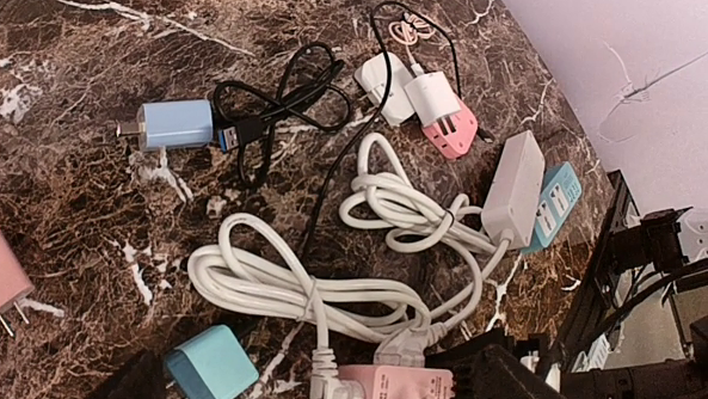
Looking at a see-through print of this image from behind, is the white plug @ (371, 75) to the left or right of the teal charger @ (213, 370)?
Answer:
Left
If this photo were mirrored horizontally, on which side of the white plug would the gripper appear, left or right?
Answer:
Right
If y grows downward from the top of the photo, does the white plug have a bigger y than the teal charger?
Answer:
No
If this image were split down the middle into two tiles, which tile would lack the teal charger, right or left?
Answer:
Right
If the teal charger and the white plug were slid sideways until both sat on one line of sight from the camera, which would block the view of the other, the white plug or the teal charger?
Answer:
The teal charger
